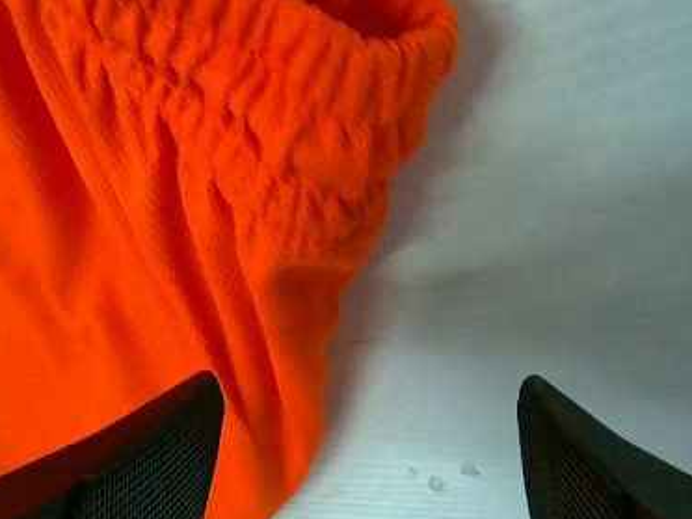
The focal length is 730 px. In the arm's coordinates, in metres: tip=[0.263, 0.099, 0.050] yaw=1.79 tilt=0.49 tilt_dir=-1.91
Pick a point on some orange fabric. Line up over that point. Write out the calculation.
Orange fabric: pixel (119, 86)
Going straight down, the gripper lands at: (443, 282)
Error right in the image ≈ -0.068 m
Error up in the image ≈ 0.048 m
Image right, in the arm's axes = (cos(yaw), sin(yaw)) = (cos(1.79), sin(1.79)) = (-0.217, 0.976)
Image up, in the arm's axes = (-sin(yaw), cos(yaw)) = (-0.976, -0.217)
Move = error right × image right + error up × image up = -0.068 × (-0.217, 0.976) + 0.048 × (-0.976, -0.217) = (-0.032, -0.077) m
New position = tip + move = (0.263, 0.099) + (-0.032, -0.077) = (0.231, 0.022) m
Length of the move = √((-0.032)² + (-0.077)²) = 0.083 m
Already lined up (within 0.02 m)? 0.083 ≥ 0.02, so no
